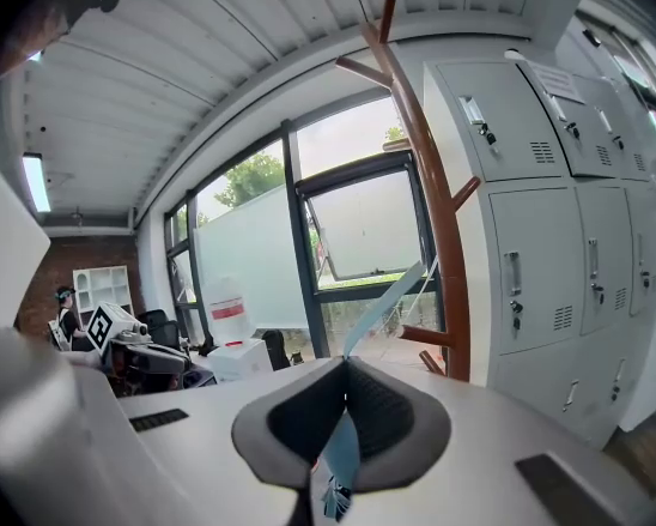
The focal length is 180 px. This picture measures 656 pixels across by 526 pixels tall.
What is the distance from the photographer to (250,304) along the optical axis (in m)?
1.797

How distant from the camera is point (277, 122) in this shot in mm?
1458

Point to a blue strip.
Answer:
(387, 307)

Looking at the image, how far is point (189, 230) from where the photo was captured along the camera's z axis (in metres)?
2.125

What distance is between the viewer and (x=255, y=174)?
171.1 centimetres

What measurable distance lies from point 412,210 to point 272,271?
1291 millimetres

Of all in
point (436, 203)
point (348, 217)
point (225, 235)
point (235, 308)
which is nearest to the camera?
point (436, 203)

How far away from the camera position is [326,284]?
57.97 inches

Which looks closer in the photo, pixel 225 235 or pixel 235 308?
pixel 235 308

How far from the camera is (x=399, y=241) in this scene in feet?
4.284

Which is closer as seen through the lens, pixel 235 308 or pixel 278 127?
pixel 235 308

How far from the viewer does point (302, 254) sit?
1387mm

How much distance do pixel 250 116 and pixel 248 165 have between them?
537 mm

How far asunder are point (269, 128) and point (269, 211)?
84.4 cm

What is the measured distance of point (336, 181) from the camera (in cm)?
128.3

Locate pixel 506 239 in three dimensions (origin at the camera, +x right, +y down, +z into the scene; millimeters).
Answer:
(435, -62, 322)

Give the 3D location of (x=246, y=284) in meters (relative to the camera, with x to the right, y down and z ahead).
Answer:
(-0.854, 0.221, 1.805)

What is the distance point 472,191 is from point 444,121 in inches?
16.47
